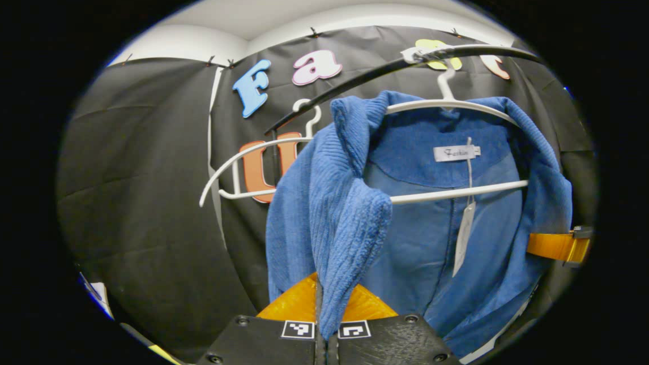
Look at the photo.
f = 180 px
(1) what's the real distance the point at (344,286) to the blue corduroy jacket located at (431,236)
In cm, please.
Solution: Around 11.8 centimeters, point to point.
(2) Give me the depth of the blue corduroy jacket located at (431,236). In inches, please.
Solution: About 5.7 inches from the camera.
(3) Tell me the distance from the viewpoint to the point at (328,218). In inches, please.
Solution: The depth is 3.9 inches.
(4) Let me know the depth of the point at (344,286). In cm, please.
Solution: I'd estimate 7.4 centimeters.
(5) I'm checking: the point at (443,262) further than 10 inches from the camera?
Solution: nope
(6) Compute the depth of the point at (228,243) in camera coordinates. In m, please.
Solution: That's 0.751 meters.
